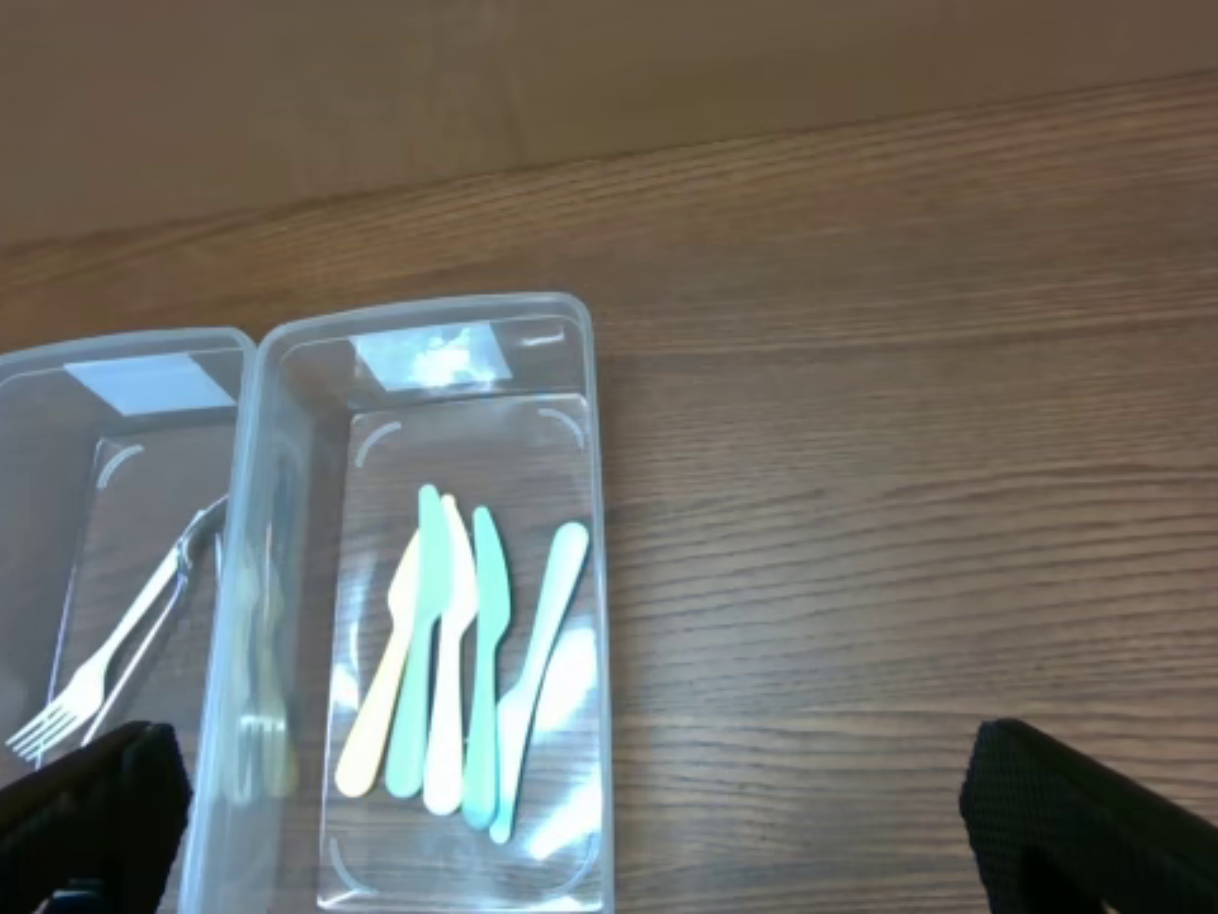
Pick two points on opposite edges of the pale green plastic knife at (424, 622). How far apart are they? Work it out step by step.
True span ≈ 16.8 cm
Edge pixels: (403, 798), (440, 498)
Apparent span = √((440 − 403)² + (798 − 498)²) = 302 px
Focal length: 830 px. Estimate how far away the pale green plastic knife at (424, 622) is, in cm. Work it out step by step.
Distance = focal length × true span / apparent span = 830 × 16.8 / 302 = 46.2 cm
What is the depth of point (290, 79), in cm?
51.1
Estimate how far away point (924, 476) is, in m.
0.465
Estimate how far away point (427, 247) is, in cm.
58.4
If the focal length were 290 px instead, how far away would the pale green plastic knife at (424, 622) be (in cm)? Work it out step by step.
Distance = focal length × true span / apparent span = 290 × 16.8 / 302 = 16.1 cm
